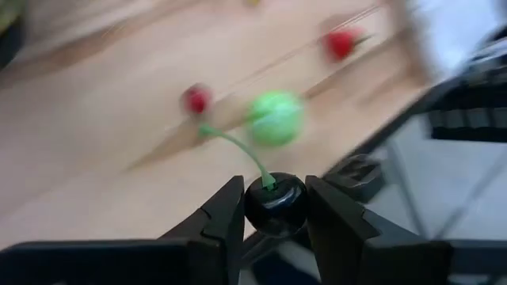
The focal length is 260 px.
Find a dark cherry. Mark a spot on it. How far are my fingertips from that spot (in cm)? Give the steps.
Where the fingertips would meet: pixel (279, 189), depth: about 11.0 cm
Dark cherry: pixel (277, 206), depth: about 9.3 cm
Ahead = object depth - fingertip depth = 9.3 - 11.0 = -1.7 cm
Right of the fingertips: about -0.2 cm
Down from the fingertips: about 0.3 cm
Distance = sqrt(ahead^2 + right^2 + down^2) = sqrt((-1.7)^2 + (-0.2)^2 + 0.3^2) = 1.7 cm
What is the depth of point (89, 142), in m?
0.21
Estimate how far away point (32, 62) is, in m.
0.19
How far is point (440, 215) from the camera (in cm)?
148.4
